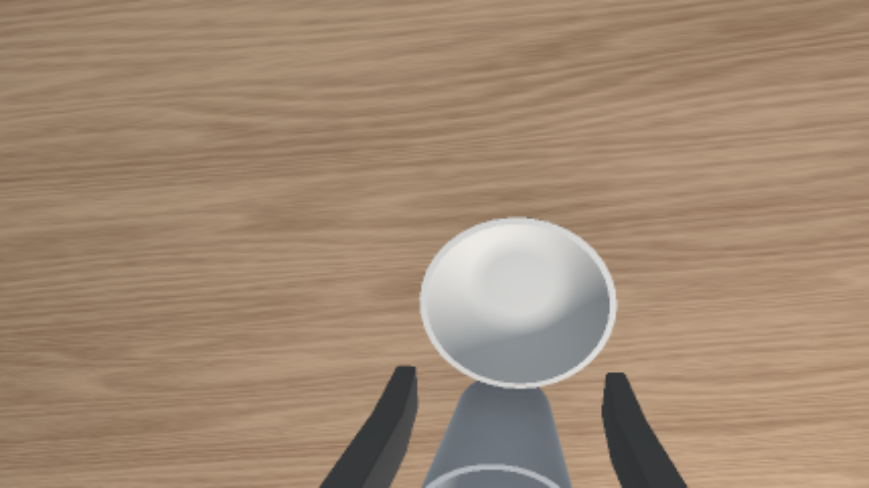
> Q: how far are the fingertips from the bowl at (517, 302)? In inches, please. Format: JSON
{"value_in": 5.0}
> How should I move, left or right, to get my gripper in line with the spot at pixel (130, 140)? Format: JSON
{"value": "left"}
> Say whether the arm needs to shift left or right to align with the spot at pixel (736, 260). Format: JSON
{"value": "right"}
